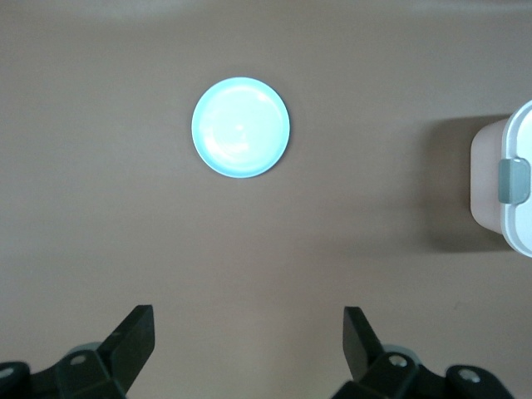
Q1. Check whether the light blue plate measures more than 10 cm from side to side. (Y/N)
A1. Y

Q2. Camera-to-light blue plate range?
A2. The camera is separated from the light blue plate by 61.6 cm.

